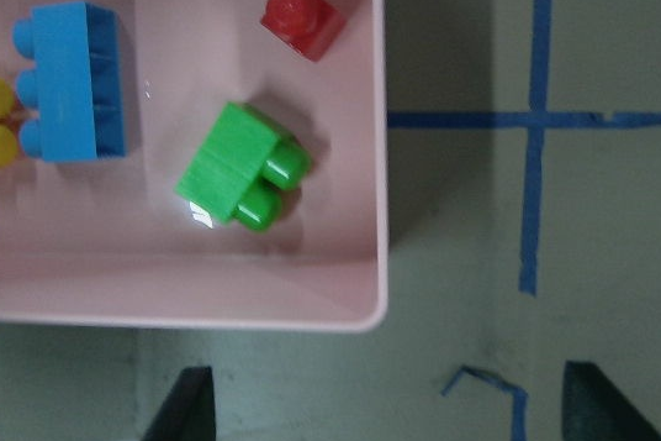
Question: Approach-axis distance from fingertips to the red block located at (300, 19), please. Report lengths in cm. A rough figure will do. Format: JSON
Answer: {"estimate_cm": 17}

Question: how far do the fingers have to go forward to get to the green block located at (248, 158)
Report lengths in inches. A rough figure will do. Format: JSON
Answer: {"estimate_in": 7}

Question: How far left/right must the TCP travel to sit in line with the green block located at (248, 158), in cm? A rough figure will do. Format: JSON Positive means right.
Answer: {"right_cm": -7}

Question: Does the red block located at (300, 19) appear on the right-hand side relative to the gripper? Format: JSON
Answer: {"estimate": false}

